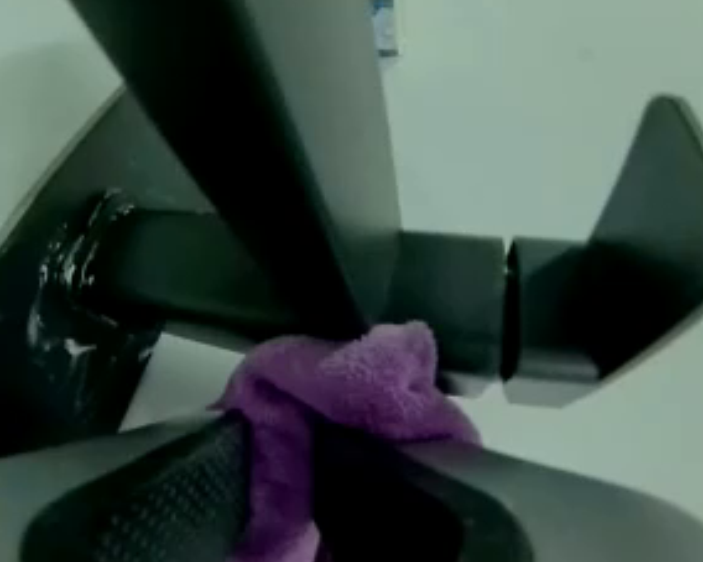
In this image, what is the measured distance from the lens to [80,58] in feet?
0.503

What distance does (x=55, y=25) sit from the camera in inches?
6.02

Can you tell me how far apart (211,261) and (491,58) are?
0.937ft

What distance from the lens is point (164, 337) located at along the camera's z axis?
0.183 m

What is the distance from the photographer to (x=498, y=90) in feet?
0.819

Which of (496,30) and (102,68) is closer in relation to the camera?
(102,68)

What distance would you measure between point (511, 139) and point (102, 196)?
0.766ft

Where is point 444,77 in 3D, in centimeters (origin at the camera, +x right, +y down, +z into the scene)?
(7.7, -15.5, 26.6)

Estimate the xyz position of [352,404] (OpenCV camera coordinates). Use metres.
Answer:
(0.001, 0.033, 0.100)

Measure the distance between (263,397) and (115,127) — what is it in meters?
0.129

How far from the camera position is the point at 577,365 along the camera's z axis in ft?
0.284

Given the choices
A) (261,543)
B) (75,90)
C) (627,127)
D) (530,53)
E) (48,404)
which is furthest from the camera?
(530,53)

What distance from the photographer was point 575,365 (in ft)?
0.285

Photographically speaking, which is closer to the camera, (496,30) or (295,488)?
(295,488)

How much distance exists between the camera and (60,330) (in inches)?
4.79

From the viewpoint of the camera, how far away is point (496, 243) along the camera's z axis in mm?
103

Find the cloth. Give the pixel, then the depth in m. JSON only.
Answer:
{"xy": [293, 513], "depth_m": 0.099}

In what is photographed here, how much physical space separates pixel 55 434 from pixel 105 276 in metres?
0.074
